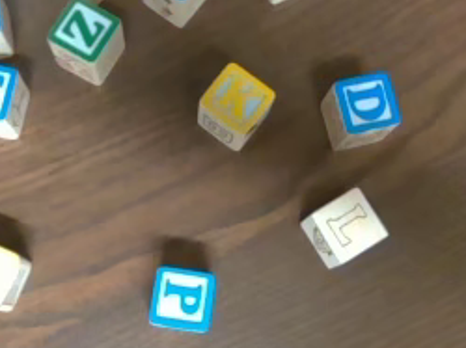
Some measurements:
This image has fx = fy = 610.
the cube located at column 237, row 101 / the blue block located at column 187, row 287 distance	10.3 centimeters.
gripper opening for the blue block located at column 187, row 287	3.1 centimeters.
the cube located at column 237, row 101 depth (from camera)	32.3 centimeters.
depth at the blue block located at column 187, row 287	30.8 centimeters.
